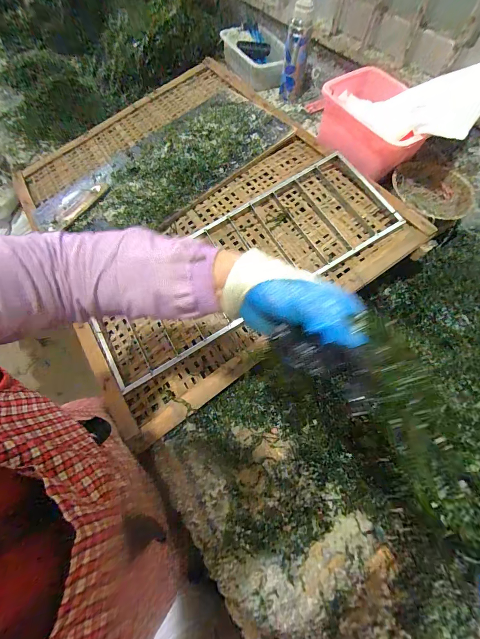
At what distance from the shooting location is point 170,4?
1181 mm

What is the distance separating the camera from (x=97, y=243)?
0.297 metres

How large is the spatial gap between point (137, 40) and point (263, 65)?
1.863ft

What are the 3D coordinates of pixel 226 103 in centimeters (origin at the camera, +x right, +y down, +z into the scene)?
(-4.4, -68.6, 89.6)

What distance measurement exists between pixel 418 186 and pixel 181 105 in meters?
0.782

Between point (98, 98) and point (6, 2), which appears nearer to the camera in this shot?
point (98, 98)

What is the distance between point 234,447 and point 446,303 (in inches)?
23.44

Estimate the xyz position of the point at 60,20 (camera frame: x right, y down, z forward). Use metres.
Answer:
(-0.891, -1.487, 1.358)

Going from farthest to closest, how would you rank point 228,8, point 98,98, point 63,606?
point 98,98 → point 228,8 → point 63,606

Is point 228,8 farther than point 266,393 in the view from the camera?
Yes

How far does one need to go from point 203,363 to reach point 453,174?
0.788 m

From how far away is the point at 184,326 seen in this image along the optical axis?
26.26 inches

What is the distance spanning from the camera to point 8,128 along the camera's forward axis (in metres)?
1.106

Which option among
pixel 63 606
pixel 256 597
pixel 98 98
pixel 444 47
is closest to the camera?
pixel 63 606

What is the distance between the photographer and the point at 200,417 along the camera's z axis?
2.086 ft

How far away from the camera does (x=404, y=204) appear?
0.701 m

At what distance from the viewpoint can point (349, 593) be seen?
525 millimetres

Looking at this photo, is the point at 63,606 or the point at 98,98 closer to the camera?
the point at 63,606

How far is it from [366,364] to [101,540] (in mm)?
512

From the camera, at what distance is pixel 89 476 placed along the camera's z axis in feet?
0.898

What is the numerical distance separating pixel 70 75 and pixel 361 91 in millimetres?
1367

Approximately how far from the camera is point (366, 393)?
59.9 cm

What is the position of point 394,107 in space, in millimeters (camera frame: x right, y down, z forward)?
(381, -527, 707)
